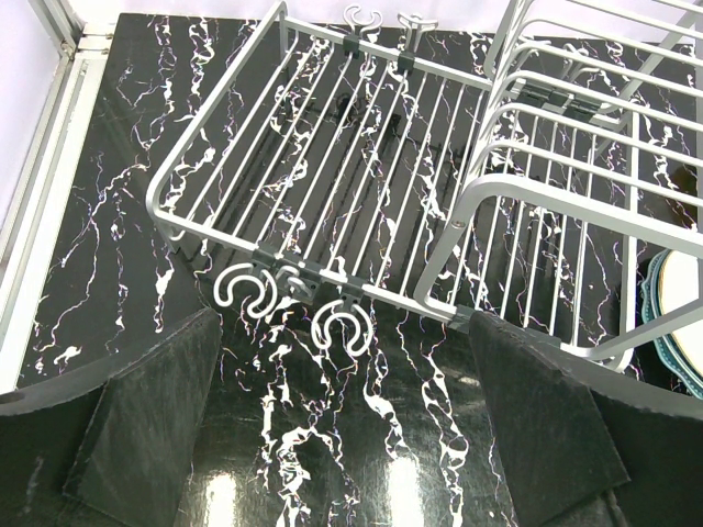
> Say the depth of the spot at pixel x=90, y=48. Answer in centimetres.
about 56 centimetres
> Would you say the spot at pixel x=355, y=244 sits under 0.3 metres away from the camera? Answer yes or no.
no
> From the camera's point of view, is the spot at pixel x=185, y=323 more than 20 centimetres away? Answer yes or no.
no
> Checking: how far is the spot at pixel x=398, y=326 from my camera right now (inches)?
about 17 inches
